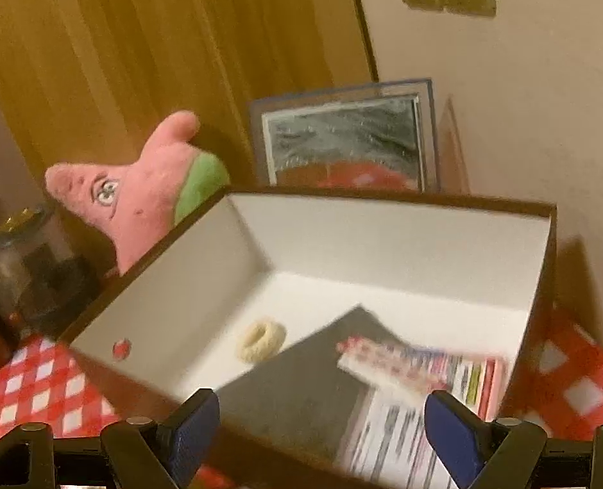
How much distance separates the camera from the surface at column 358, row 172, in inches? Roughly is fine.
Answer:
Around 21 inches
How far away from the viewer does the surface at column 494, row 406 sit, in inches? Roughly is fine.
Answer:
Around 13 inches
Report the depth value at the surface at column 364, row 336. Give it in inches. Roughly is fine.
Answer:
Around 16 inches
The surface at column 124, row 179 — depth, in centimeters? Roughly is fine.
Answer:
Around 56 centimeters
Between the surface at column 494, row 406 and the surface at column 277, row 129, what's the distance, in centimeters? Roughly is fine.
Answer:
Around 38 centimeters
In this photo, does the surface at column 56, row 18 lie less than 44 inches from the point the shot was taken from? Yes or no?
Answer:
Yes
